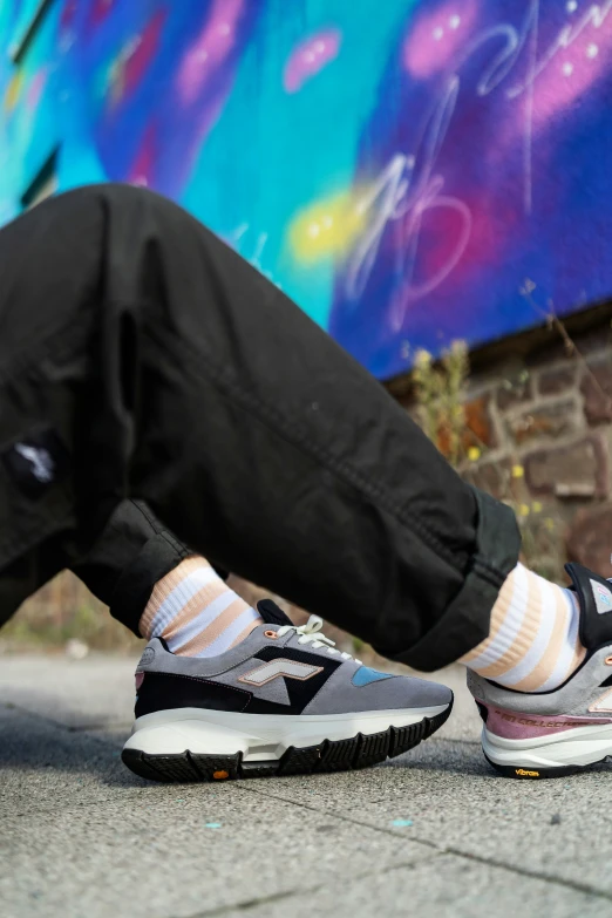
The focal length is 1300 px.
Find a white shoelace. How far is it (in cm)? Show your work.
Location: (314, 637)
Opposite edges: (281, 625), (362, 664)
Size in the image = √((362 - 281)² + (664 - 625)²) = 90 px
Real size ≈ 9.5 cm
Distance = focal length × real size / size in the image = 1300 × 9.5 / 90 = 137.2 cm
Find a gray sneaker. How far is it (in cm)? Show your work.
Location: (274, 707)
Opposite edges: (136, 714), (450, 700)
Size in the image = √((450 - 136)² + (714 - 700)²) = 314 px
Real size ≈ 32.4 cm
Distance = focal length × real size / size in the image = 1300 × 32.4 / 314 = 134.1 cm
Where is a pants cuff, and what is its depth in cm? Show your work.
Location: (473, 591)
Opposite edges: (430, 671), (510, 509)
Size in the image = √((510 - 430)² + (671 - 509)²) = 181 px
Real size ≈ 14.6 cm
Distance = focal length × real size / size in the image = 1300 × 14.6 / 181 = 104.9 cm
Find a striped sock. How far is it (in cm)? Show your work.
Location: (530, 636)
Opposite edges: (511, 687), (549, 582)
Size in the image = √((549 - 511)² + (687 - 582)²) = 112 px
Real size ≈ 9.9 cm
Distance = focal length × real size / size in the image = 1300 × 9.9 / 112 = 114.9 cm
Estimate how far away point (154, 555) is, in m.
1.42
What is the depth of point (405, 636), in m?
1.04
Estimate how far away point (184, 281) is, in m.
1.00
